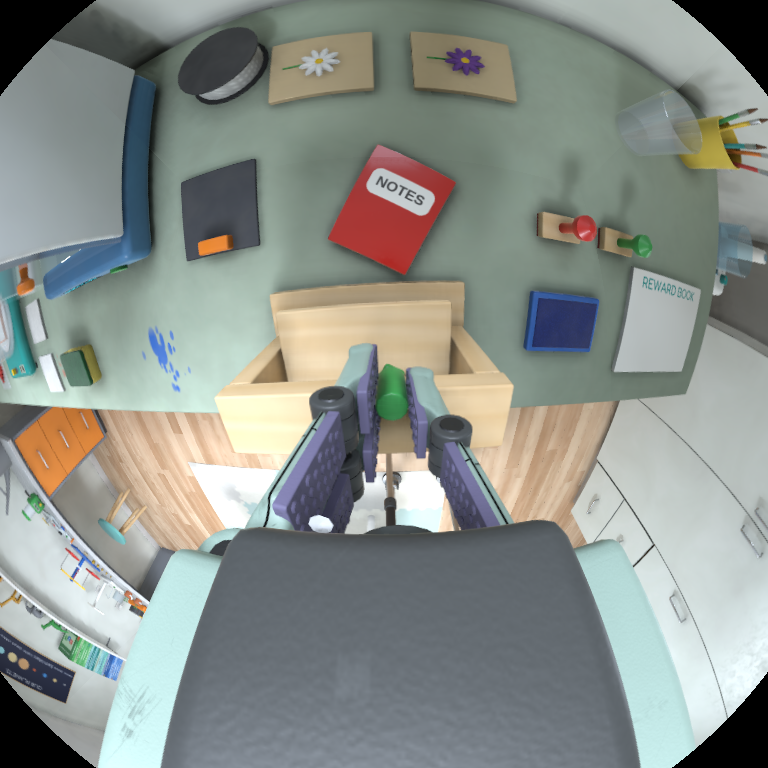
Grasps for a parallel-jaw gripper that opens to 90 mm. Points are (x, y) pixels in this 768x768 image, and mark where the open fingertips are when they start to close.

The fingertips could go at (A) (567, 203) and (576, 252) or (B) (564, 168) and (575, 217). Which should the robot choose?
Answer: A

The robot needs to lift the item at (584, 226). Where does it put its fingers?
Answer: [[569, 205], [574, 250]]

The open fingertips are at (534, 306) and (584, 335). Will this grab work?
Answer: No

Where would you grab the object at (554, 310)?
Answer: [[555, 356], [565, 285]]

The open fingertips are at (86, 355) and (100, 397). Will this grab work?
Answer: No

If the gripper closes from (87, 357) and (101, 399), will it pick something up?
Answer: No

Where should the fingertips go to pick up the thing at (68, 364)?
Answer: [[75, 343], [99, 383]]

